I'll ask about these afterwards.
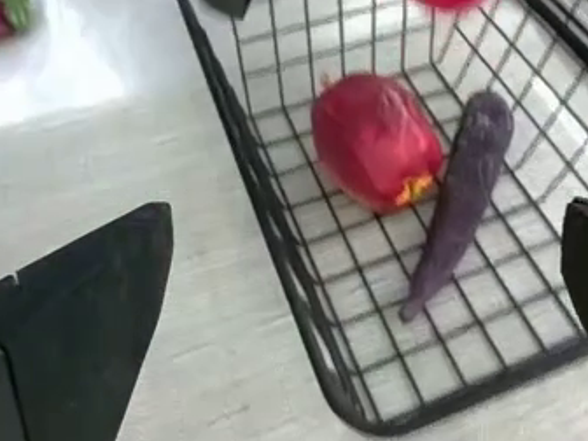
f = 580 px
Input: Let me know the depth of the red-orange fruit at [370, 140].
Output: 336 millimeters
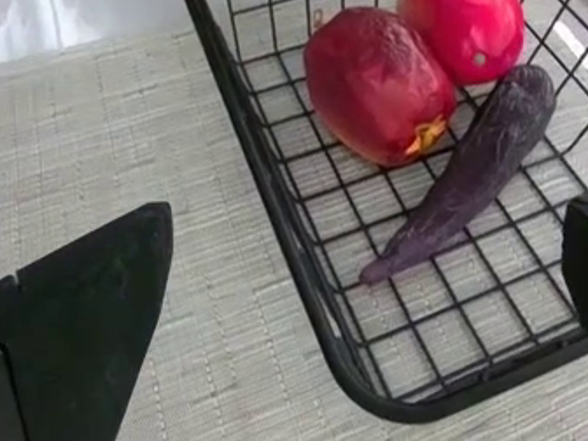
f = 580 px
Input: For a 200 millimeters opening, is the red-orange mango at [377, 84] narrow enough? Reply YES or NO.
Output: YES
